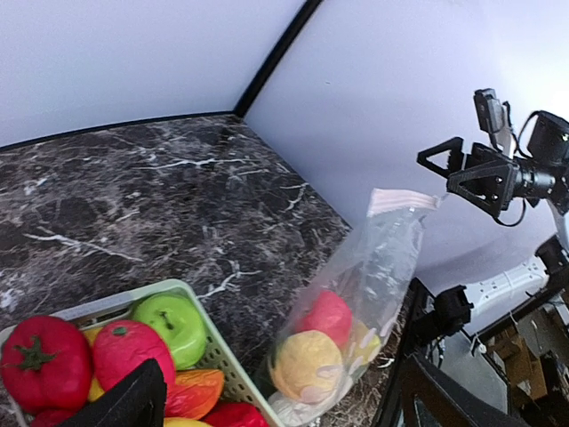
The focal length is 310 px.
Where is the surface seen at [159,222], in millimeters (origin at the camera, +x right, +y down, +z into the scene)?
(-181, 12, 448)

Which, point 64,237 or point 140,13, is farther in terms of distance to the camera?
point 140,13

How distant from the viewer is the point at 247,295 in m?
0.451

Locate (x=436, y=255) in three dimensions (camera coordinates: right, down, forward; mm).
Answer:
(437, 112, 755)

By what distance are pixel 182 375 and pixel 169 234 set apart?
246 mm

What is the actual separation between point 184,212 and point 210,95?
15.75 inches

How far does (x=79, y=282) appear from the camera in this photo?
0.313 meters

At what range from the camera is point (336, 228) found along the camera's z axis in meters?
0.730

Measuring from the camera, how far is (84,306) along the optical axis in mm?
229

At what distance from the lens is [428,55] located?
609 mm

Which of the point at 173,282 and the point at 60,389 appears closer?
the point at 60,389

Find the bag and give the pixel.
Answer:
[378,253]

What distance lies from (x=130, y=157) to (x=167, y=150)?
0.290 ft

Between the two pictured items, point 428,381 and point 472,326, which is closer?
point 428,381

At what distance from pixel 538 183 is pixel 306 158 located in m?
0.631

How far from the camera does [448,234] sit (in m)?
0.722

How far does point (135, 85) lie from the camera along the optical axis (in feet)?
1.718

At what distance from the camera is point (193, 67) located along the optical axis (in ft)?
2.011
